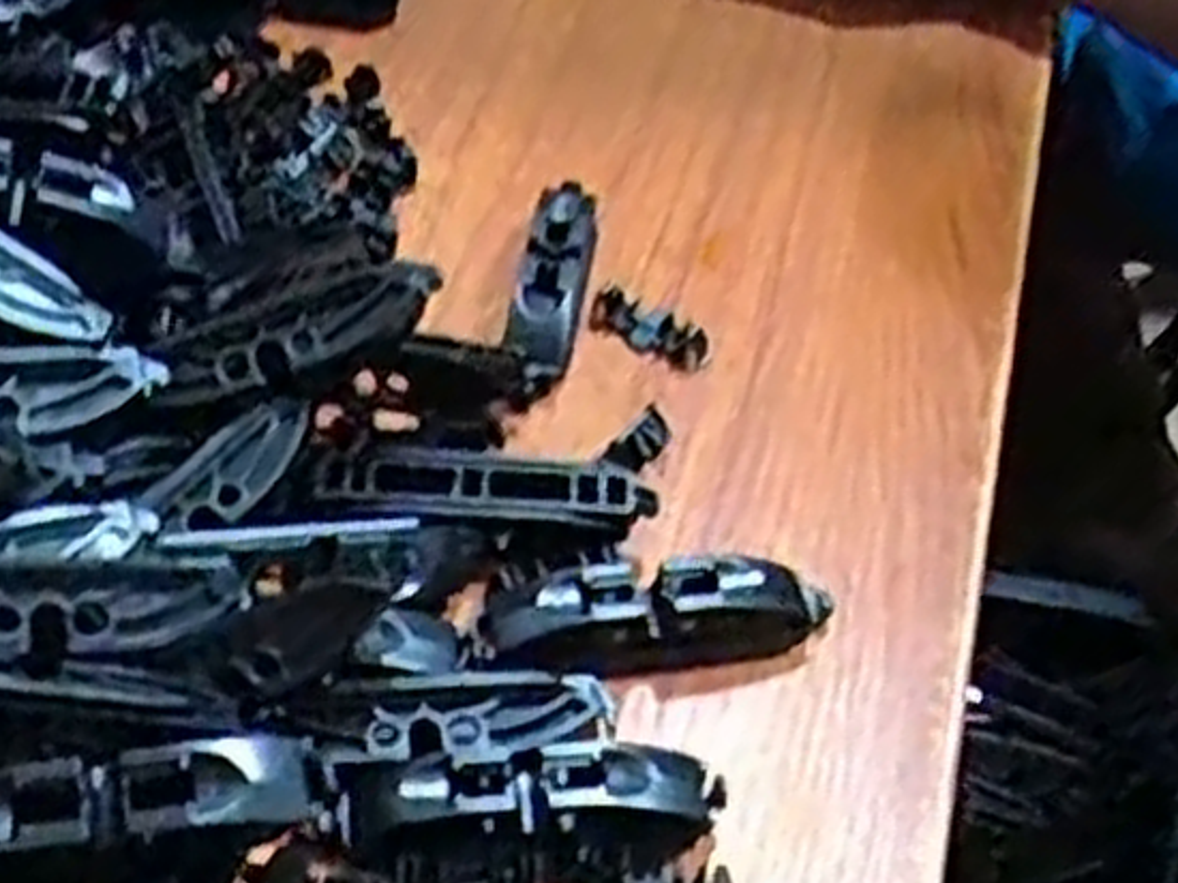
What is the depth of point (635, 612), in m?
0.35
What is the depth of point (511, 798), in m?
0.32
